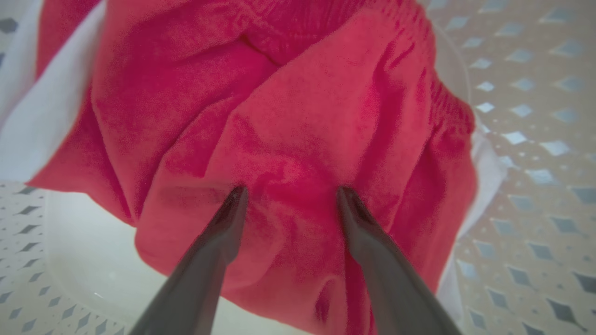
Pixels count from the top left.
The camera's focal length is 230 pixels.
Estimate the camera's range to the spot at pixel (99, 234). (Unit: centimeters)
13.9 centimeters
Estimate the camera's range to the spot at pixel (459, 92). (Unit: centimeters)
15.5 centimeters
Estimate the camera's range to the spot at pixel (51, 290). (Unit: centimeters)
13.6 centimeters
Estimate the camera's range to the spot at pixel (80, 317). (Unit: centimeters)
15.1 centimeters
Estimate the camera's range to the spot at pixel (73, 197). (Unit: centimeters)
12.5 centimeters
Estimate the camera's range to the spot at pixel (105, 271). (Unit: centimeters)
14.9 centimeters
